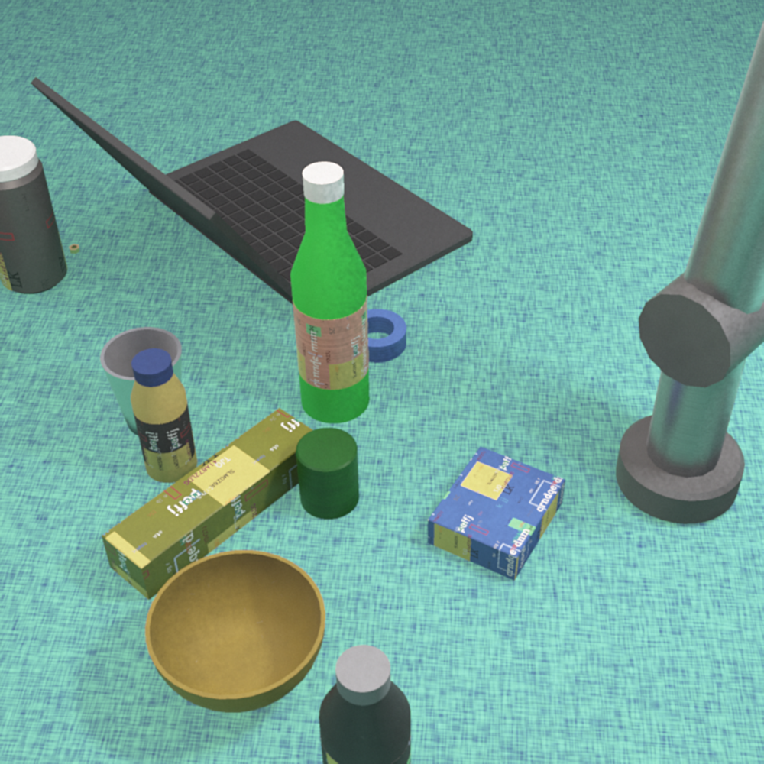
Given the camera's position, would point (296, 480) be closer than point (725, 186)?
No

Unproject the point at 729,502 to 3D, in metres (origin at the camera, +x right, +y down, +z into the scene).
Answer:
(0.270, 0.094, 0.899)

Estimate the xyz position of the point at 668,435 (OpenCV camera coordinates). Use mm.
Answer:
(216, 40, 873)

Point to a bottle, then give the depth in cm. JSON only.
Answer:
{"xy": [330, 305], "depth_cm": 90.2}

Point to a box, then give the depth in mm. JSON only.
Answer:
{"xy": [206, 504], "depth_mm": 872}

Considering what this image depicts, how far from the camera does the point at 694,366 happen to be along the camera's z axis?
31.54 inches

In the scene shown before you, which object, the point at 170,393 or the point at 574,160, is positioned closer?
the point at 170,393

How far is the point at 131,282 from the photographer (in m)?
1.14

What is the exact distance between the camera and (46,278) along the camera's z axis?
111.6 cm

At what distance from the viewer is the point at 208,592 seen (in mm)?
826

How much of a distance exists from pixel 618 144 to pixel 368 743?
87.3cm

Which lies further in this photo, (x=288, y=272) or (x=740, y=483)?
(x=288, y=272)

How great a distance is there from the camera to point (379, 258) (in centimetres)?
114.1

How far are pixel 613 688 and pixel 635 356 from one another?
0.35 m

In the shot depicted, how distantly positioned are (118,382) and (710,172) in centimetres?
70.8

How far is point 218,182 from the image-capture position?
4.089 ft

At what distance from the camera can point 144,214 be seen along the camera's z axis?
4.024 ft

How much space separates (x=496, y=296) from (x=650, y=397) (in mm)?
189

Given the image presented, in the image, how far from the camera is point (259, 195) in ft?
4.03
